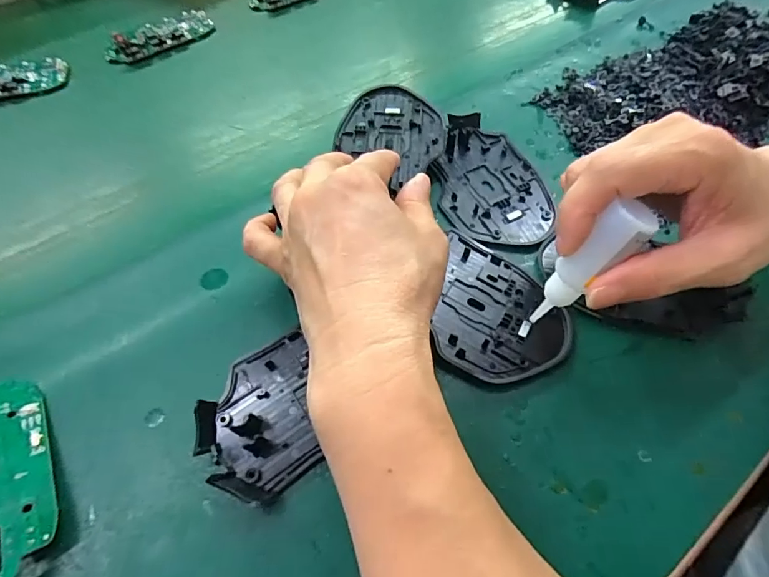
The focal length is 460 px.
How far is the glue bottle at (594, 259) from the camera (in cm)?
21.9
